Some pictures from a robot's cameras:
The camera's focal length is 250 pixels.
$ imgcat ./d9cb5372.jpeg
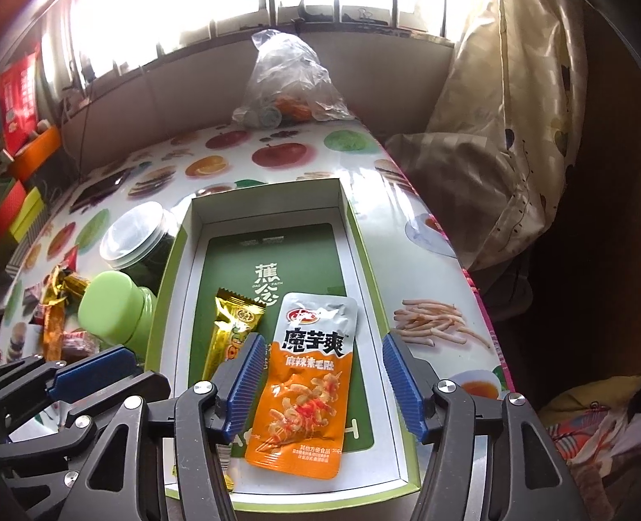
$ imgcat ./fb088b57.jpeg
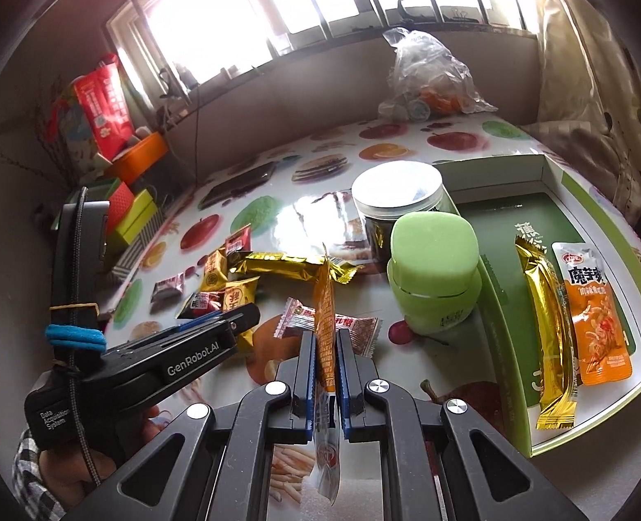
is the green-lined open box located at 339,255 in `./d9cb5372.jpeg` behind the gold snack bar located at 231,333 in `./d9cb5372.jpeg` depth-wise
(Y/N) Y
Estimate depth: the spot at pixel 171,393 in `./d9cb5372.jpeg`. Approximately 13.4 cm
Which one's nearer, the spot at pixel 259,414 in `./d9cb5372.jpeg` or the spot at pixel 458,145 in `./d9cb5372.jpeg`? The spot at pixel 259,414 in `./d9cb5372.jpeg`
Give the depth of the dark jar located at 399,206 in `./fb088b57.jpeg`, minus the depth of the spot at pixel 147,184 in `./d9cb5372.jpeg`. -18.2 cm
